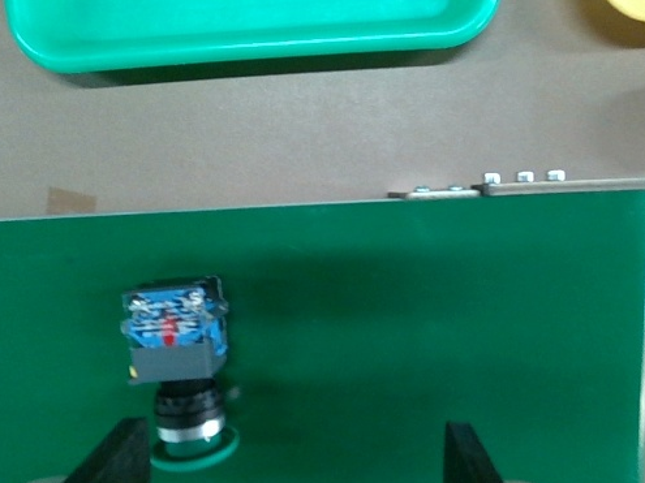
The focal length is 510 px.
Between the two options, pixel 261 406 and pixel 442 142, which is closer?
pixel 261 406

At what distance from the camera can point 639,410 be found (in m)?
0.230

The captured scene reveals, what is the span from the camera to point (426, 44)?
25.6 cm

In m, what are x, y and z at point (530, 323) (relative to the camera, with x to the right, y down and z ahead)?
(0.095, 0.037, 0.225)

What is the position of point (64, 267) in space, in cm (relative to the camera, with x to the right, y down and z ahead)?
(-11.8, 1.2, 23.1)

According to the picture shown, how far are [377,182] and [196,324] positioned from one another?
0.443 feet

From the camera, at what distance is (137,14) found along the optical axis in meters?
0.284

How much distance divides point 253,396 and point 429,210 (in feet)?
0.384

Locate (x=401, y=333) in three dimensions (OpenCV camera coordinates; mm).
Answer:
(36, 42, 227)

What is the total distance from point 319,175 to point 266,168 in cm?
3.1

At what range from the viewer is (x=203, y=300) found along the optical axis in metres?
0.211

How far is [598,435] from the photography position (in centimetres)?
23.1

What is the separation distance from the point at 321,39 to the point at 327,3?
34 mm

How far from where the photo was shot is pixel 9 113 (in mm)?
296

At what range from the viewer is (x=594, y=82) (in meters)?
0.275

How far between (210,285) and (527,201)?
143 mm

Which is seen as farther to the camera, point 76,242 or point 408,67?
point 408,67

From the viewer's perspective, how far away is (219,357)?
0.220 meters

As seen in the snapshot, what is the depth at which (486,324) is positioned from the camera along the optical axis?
0.740 ft

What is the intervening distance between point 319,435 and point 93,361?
11.1 centimetres
